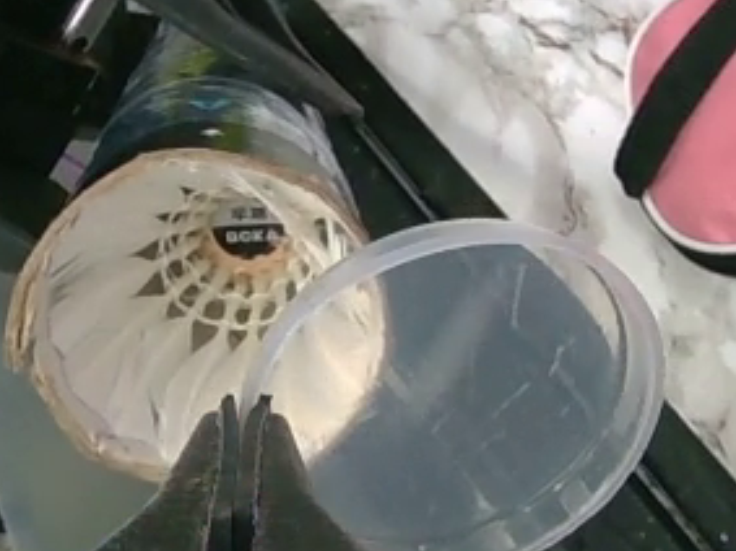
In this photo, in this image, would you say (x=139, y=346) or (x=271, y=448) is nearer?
(x=271, y=448)

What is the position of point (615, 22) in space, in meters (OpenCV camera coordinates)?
(0.095, -0.099, 0.406)

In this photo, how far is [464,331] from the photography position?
0.165 metres

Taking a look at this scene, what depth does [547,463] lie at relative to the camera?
0.553 ft

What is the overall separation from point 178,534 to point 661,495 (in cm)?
33.4

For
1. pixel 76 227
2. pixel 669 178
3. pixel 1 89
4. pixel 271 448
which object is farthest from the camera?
pixel 669 178

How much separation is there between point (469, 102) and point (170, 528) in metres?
0.386

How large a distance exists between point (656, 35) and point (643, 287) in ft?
0.310

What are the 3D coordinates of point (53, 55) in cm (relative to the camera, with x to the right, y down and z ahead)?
(-8.9, -6.2, 28.3)

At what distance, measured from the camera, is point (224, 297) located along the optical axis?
0.669ft

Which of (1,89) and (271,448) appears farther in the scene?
(1,89)

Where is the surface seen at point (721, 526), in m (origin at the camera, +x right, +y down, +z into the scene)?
(0.127, 0.091, 0.377)

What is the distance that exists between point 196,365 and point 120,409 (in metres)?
0.017

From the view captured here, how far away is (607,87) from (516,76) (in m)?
0.047

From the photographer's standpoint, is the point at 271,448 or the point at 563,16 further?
the point at 563,16

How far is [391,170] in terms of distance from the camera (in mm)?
501

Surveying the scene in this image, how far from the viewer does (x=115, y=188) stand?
0.578 feet

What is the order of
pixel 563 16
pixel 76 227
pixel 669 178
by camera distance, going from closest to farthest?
pixel 76 227, pixel 669 178, pixel 563 16

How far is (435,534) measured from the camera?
171 millimetres

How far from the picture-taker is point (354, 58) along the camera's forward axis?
0.519 meters

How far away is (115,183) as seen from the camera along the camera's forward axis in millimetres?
176

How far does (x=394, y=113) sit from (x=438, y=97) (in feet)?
0.097

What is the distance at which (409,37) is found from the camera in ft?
1.607
